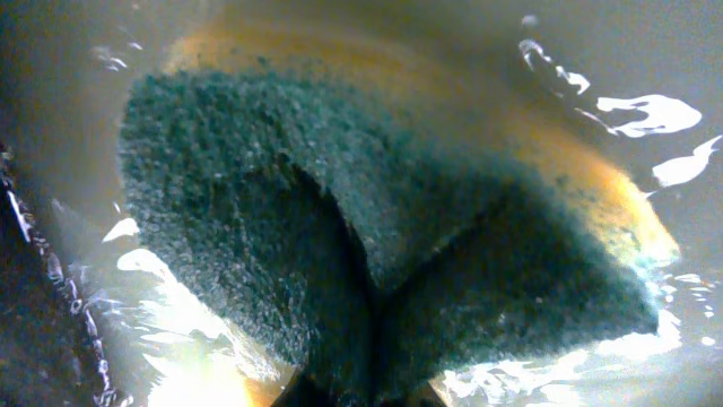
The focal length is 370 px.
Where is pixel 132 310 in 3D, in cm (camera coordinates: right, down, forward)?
(-7.3, 3.3, 11.4)

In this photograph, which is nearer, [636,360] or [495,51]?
[495,51]

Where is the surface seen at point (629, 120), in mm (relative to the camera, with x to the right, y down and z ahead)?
(51, -16, 70)

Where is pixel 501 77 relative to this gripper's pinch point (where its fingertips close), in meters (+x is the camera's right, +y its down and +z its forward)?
(0.026, -0.057, -0.027)

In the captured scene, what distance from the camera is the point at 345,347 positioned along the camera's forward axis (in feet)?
0.243

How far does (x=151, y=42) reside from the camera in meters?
0.069

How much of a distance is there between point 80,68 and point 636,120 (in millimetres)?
110

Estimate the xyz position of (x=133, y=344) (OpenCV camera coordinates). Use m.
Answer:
(-0.079, 0.048, 0.124)

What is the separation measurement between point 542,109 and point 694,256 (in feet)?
0.179

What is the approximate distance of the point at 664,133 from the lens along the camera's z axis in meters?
0.071

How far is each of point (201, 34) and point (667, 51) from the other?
82mm

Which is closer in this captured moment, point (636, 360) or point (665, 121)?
point (665, 121)

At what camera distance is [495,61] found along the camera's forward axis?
0.218 feet

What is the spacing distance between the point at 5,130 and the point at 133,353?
8.2 cm

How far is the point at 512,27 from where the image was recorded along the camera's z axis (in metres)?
0.063

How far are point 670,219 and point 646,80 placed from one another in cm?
3.4

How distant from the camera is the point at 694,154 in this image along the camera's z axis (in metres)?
0.073

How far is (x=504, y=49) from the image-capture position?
6.5 centimetres

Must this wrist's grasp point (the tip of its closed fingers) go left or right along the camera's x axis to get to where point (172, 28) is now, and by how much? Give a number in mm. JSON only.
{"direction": "left", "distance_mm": 34}

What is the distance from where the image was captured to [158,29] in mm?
67

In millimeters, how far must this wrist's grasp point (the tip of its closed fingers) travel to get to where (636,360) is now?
84

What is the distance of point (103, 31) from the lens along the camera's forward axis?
0.068 metres

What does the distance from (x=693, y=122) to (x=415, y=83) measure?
0.177 feet
